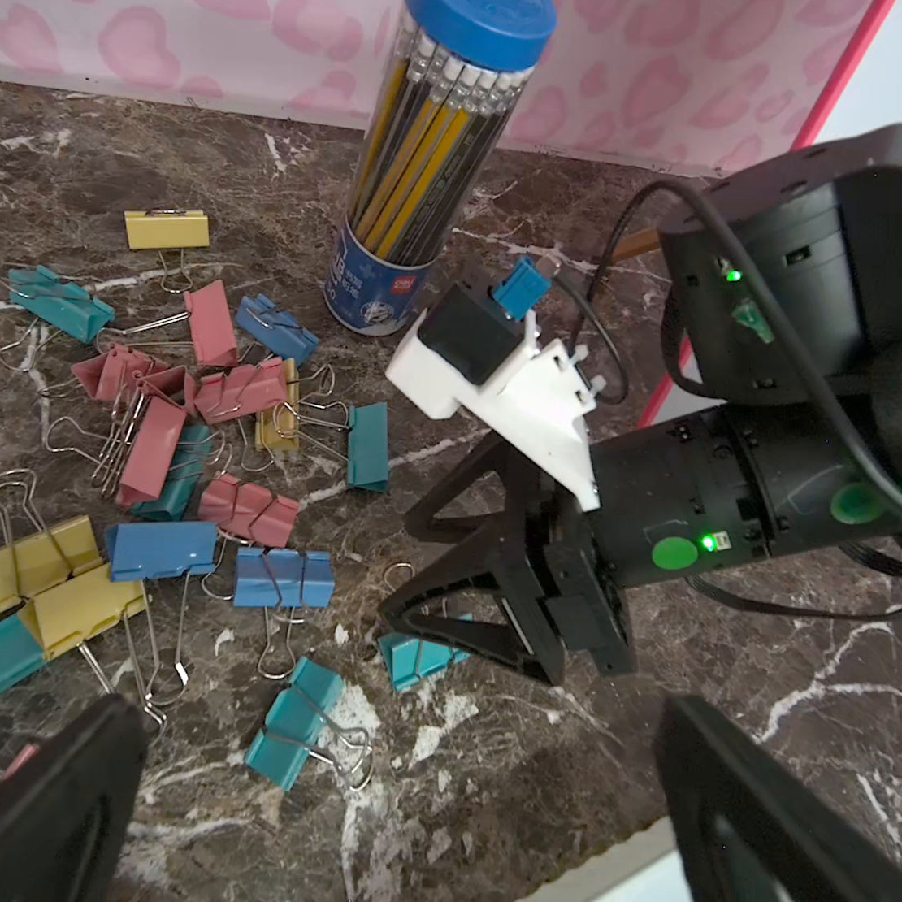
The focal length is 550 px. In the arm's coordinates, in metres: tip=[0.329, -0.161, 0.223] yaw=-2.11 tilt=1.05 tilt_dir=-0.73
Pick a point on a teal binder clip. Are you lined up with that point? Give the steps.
Teal binder clip: pixel (284, 744)
Where the gripper would land, going straight down: (272, 753)
Offset right in the image ≈ 0.005 m
Offset up in the image ≈ 0.004 m
Image right, in the arm's axes = (cos(yaw), sin(yaw)) = (cos(-2.11), sin(-2.11)) = (-0.513, -0.858)
Image up, in the arm's axes = (-sin(yaw), cos(yaw)) = (0.858, -0.513)
Move = offset right × image right + offset up × image up = 0.005 × (-0.513, -0.858) + 0.004 × (0.858, -0.513) = (0.001, -0.006) m
Goal = tip + move = (0.329, -0.161) + (0.001, -0.006) = (0.330, -0.167) m
Distance to move = √(0.001² + (-0.006)²) = 0.006 m
Lined up (within 0.02 m)? 0.006 < 0.02, so yes
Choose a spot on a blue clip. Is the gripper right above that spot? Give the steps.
Blue clip: pixel (263, 321)
Where the gripper would land, going straight down: (272, 753)
Offset right in the image ≈ -0.033 m
Offset up in the image ≈ 0.226 m
Image right, in the arm's axes = (cos(yaw), sin(yaw)) = (cos(-2.11), sin(-2.11)) = (-0.513, -0.858)
Image up, in the arm's axes = (-sin(yaw), cos(yaw)) = (0.858, -0.513)
Move = offset right × image right + offset up × image up = -0.033 × (-0.513, -0.858) + 0.226 × (0.858, -0.513) = (0.211, -0.088) m
Goal = tip + move = (0.329, -0.161) + (0.211, -0.088) = (0.540, -0.249) m
Distance to move = √(0.211² + (-0.088)²) = 0.229 m
Lined up (within 0.02 m)? 0.229 ≥ 0.02, so no
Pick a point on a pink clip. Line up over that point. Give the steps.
Pink clip: pixel (214, 341)
Where the gripper would land, going straight down: (272, 753)
Offset right in the image ≈ -0.060 m
Offset up in the image ≈ 0.205 m
Image right, in the arm's axes = (cos(yaw), sin(yaw)) = (cos(-2.11), sin(-2.11)) = (-0.513, -0.858)
Image up, in the arm's axes = (-sin(yaw), cos(yaw)) = (0.858, -0.513)
Move = offset right × image right + offset up × image up = -0.060 × (-0.513, -0.858) + 0.205 × (0.858, -0.513) = (0.207, -0.054) m
Goal = tip + move = (0.329, -0.161) + (0.207, -0.054) = (0.536, -0.215) m
Distance to move = √(0.207² + (-0.054)²) = 0.214 m
Already lined up (within 0.02 m)? 0.214 ≥ 0.02, so no
